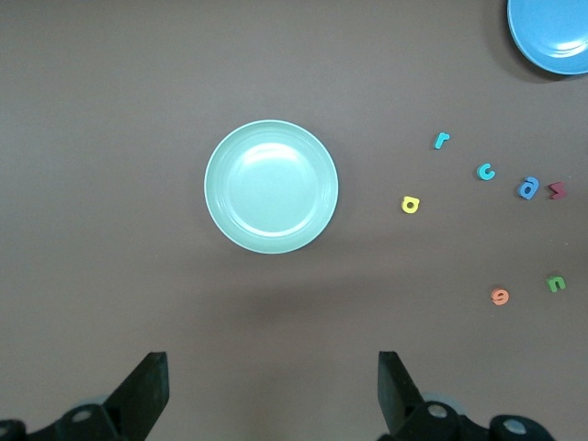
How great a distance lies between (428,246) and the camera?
57.1cm

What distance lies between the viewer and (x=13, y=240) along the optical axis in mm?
554

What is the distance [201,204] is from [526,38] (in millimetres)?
548

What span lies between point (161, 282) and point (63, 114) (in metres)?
0.292

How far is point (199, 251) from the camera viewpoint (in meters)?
0.564

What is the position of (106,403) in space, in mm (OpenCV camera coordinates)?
(-63, 59, 116)

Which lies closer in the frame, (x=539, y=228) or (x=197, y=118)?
(x=197, y=118)

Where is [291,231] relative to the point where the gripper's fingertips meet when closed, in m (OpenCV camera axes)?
(0.002, -0.052, 0.389)

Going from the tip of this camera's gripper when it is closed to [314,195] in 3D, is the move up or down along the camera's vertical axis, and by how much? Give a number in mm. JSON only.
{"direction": "up", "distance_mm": 107}

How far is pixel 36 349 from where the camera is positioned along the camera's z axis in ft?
1.909

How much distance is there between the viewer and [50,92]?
522 mm

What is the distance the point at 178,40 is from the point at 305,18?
188mm

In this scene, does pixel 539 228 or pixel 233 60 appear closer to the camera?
pixel 233 60

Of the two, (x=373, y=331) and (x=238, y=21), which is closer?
(x=238, y=21)

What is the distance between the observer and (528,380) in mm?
611

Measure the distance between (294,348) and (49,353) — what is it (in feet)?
1.331

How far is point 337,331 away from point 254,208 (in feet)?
0.802

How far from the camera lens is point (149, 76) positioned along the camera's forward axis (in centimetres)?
52.2

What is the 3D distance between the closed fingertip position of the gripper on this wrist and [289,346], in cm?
45.0

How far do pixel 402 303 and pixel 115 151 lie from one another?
0.513 meters

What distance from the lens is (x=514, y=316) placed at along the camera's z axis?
0.593 meters

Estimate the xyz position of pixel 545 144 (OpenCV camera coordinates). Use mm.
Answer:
(388, -125, 552)

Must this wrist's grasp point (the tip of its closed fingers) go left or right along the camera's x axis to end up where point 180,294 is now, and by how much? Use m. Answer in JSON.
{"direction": "left", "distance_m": 0.178}

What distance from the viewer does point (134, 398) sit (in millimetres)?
119

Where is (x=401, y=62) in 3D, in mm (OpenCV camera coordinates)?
(155, -242, 527)
